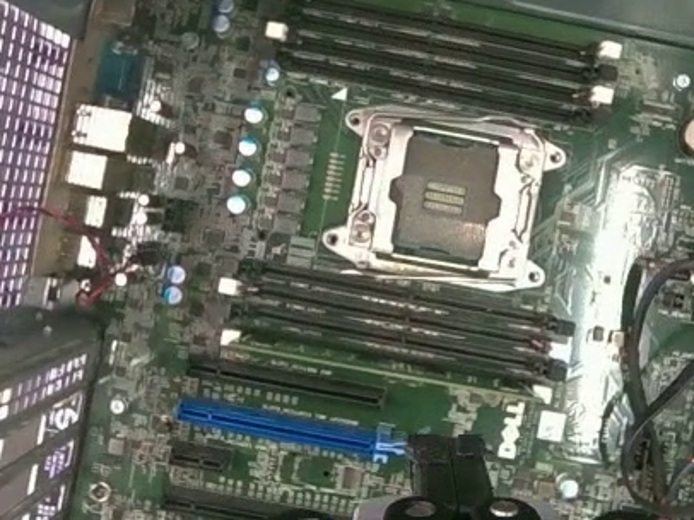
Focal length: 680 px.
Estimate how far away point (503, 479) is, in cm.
31.0
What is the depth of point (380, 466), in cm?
30.9
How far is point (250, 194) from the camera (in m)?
0.309
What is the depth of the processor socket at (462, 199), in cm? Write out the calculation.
True size ~ 8.5 cm
Edge pixels: (354, 183), (536, 211)
Size in pixels = sqrt((536 - 354)**2 + (211 - 183)**2) = 184 px
Distance from the camera = focal length * true size / size in pixels = 680 * 8.5 / 184 = 31.4 cm
